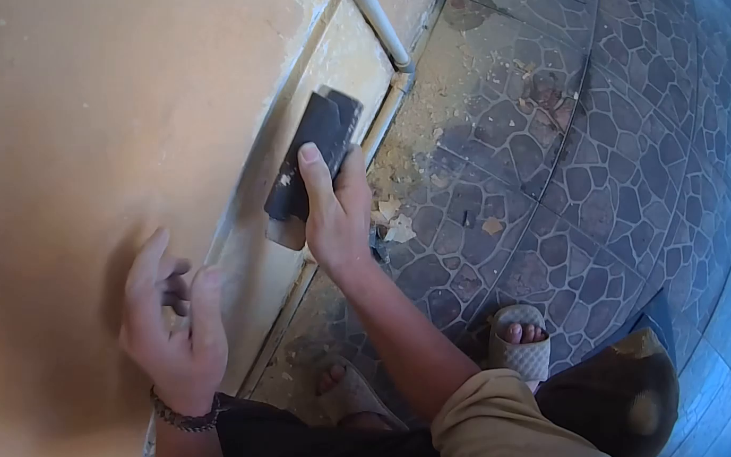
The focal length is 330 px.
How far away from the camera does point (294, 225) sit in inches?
11.46

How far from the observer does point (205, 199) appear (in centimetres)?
26.6

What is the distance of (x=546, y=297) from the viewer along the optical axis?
50.0cm

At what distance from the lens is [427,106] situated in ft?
1.742

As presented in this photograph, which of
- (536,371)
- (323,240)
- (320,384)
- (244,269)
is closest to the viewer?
(323,240)

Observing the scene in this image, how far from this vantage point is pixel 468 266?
0.534 m

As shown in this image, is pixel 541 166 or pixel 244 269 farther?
pixel 541 166

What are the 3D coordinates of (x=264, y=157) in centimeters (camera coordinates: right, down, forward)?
(-10.2, -7.3, 31.6)

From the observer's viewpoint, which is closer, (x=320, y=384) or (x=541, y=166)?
(x=541, y=166)

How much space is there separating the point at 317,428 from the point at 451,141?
49.9 centimetres

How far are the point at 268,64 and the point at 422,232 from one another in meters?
0.385

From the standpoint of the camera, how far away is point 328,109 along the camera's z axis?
0.258m

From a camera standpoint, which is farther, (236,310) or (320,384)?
(320,384)

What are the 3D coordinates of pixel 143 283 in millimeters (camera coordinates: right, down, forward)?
(-131, 37, 161)

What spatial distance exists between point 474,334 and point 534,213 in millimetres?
229

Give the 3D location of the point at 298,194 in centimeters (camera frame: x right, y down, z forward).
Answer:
(-5.9, -3.0, 28.3)

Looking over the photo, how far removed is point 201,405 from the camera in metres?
0.202

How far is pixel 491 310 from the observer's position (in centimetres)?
52.9

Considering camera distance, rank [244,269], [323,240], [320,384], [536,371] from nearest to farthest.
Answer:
[323,240] < [244,269] < [536,371] < [320,384]

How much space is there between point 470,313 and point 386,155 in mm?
310

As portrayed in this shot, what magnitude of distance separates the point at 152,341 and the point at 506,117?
0.565 m

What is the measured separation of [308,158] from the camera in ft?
0.847

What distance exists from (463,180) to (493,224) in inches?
3.52
